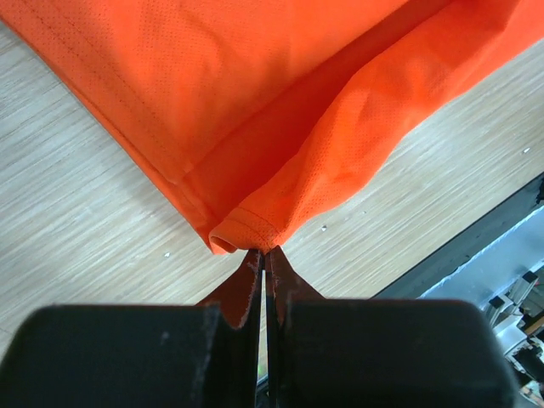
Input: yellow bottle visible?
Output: No
